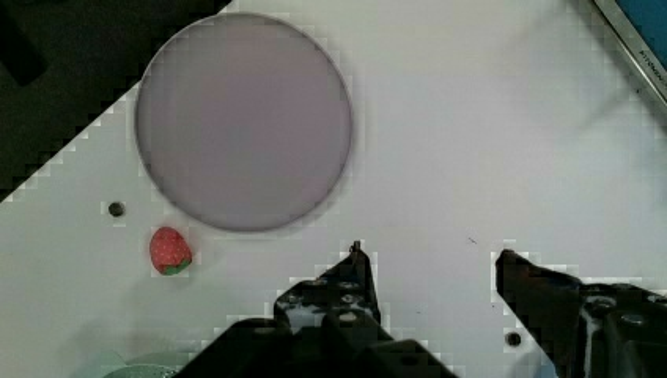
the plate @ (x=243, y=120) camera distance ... 49.5cm.
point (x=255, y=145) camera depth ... 49.7cm.
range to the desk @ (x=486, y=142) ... 52.2cm.
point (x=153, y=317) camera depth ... 50.8cm.
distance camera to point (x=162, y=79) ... 48.5cm.
